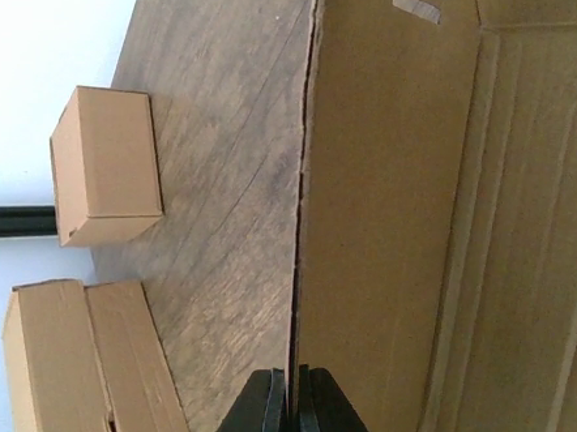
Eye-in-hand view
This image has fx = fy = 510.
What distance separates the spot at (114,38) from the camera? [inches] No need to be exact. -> About 21in.
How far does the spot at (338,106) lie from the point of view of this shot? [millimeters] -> I'd say 131mm.
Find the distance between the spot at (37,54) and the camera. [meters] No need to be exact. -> The spot at (37,54) sits about 0.51m away.
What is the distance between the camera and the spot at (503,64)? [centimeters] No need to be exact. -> It's about 18cm away.
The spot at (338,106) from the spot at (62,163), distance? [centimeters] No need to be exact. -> Best guess: 38cm.
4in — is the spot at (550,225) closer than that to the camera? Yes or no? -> no
